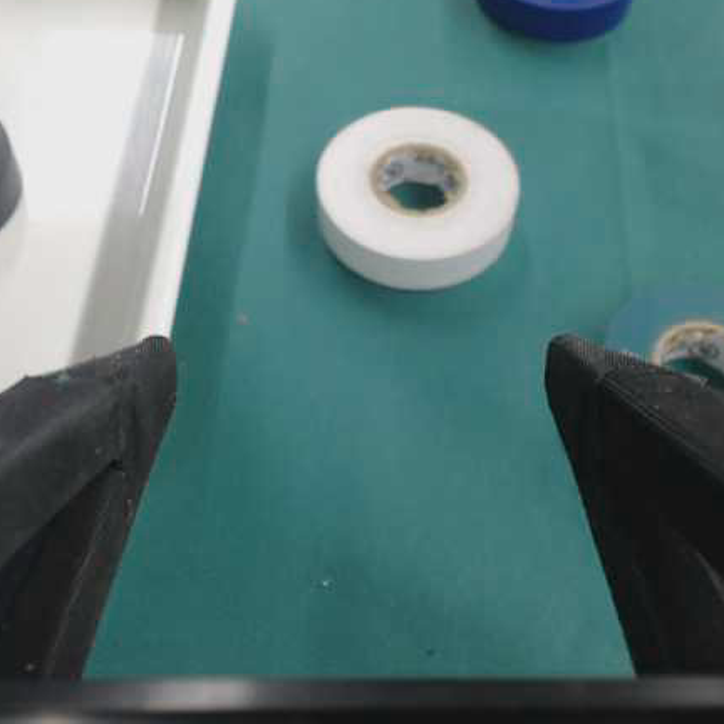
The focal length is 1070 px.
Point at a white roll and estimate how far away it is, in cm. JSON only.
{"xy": [439, 240], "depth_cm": 38.4}
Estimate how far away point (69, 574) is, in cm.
13.2
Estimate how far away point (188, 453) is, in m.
0.353
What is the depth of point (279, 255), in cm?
40.1
